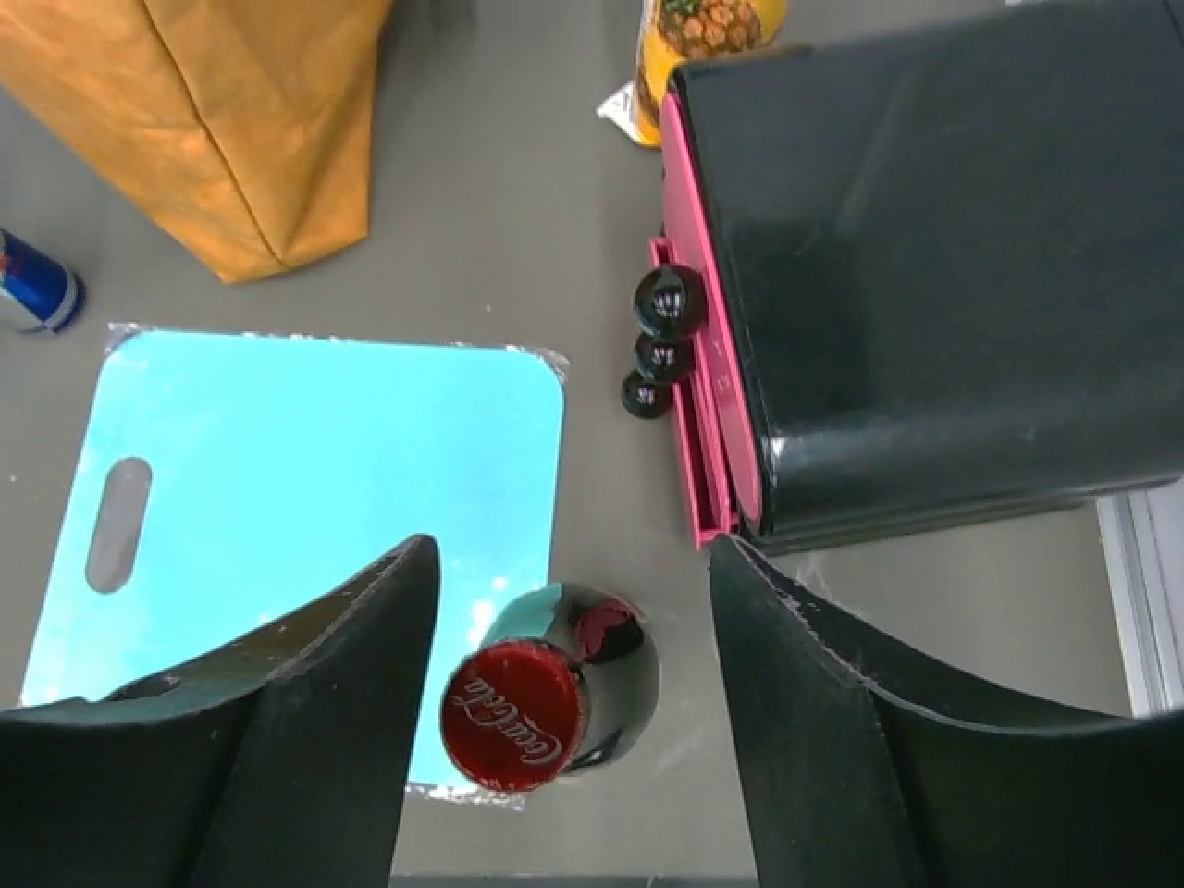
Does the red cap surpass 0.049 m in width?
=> no
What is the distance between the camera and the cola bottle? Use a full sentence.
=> The range from the camera to the cola bottle is 0.134 m.
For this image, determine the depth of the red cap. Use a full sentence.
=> Relative to the camera, the red cap sits at a depth of 0.134 m.
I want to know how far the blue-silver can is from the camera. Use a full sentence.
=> The blue-silver can appears at a camera distance of 0.447 m.
